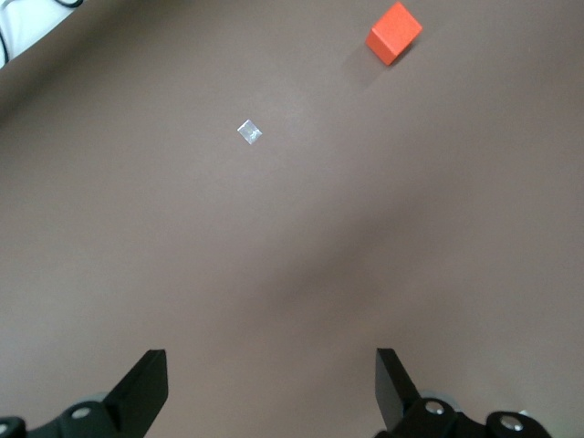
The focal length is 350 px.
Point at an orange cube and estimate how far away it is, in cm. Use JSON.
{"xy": [396, 29], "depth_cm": 47.2}
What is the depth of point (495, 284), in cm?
56.4
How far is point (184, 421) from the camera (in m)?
0.601
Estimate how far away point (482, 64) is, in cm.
51.4
